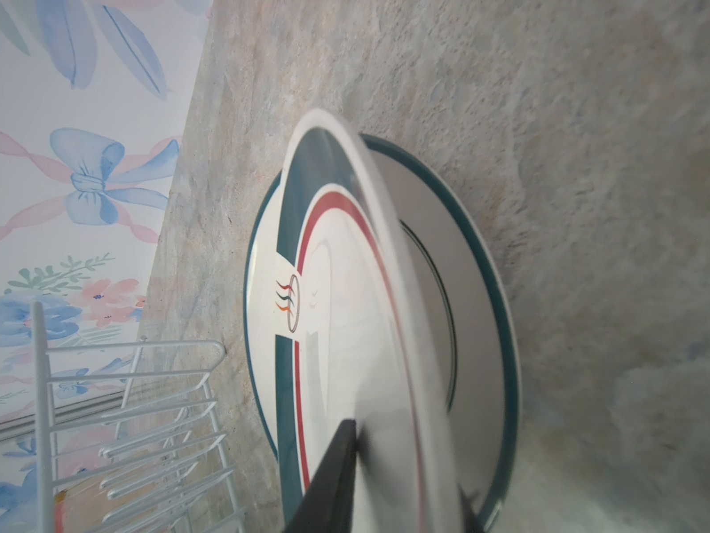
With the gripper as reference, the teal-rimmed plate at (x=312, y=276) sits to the left.
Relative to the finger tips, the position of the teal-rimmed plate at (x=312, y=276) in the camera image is higher.
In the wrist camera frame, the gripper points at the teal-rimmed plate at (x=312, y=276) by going up.
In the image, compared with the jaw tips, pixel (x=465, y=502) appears lower.
